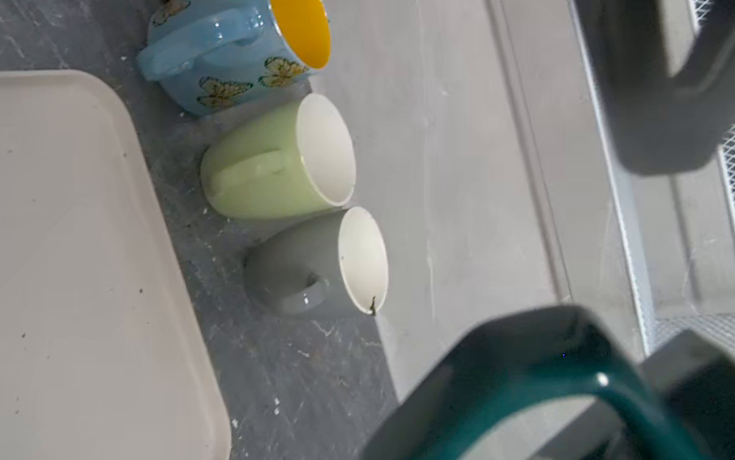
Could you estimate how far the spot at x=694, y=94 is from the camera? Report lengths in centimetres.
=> 8.3 cm
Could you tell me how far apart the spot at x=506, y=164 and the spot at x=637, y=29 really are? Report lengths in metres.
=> 0.535 m
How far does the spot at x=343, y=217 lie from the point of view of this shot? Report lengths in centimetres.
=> 41.8 cm
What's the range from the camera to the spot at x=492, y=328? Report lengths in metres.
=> 0.080 m
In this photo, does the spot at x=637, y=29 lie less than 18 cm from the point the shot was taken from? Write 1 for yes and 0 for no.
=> 1
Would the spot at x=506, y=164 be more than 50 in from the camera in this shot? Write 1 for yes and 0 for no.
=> 0
